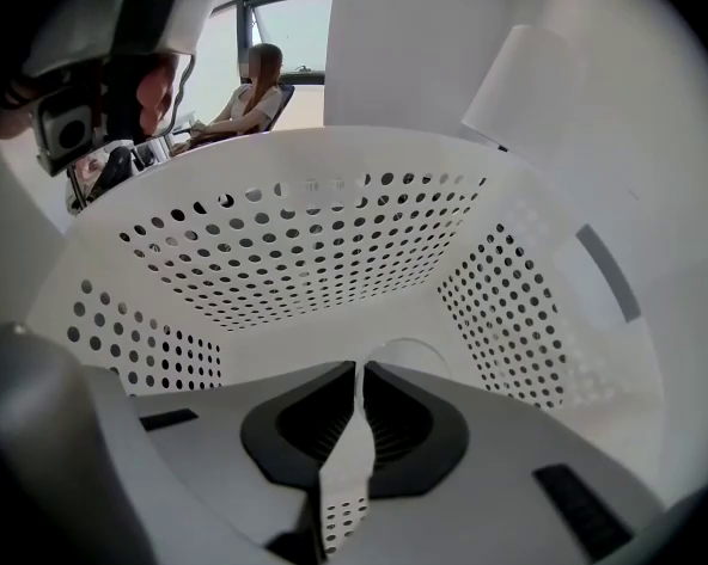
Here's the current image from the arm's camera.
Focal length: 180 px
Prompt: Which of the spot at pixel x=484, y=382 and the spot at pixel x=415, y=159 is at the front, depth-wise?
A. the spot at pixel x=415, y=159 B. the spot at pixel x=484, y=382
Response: A

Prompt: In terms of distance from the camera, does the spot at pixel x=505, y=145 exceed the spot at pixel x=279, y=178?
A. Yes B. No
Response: A

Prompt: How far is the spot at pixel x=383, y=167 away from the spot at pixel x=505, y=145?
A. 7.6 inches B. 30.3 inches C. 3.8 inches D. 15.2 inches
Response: A

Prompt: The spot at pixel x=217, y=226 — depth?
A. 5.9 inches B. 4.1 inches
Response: B

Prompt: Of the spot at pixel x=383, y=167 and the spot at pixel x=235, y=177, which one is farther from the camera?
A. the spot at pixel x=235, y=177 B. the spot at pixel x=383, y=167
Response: B

